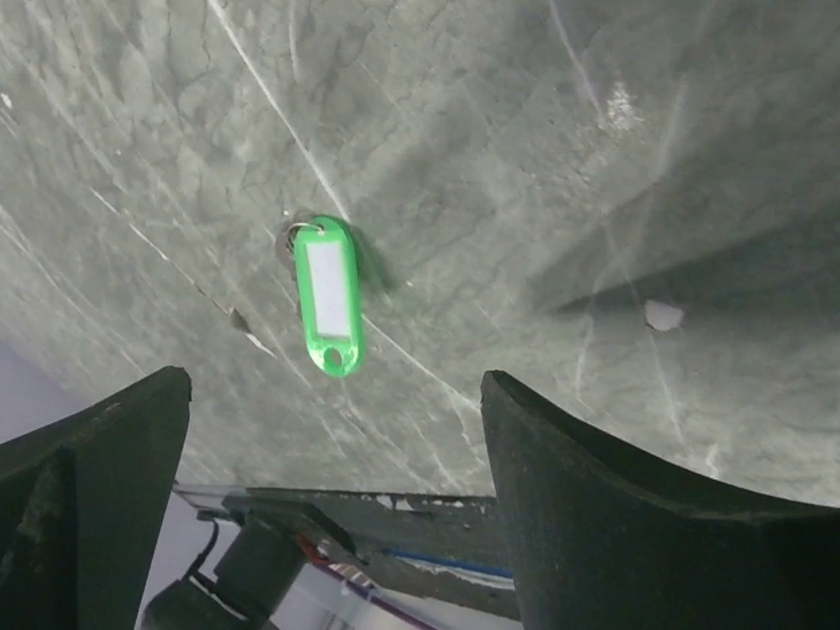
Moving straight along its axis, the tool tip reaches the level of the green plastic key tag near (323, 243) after 4.3 cm.
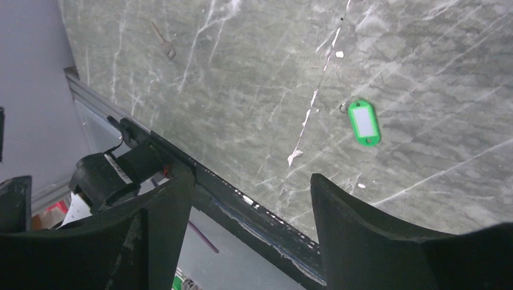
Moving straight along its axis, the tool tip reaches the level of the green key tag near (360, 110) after 10.0 cm.
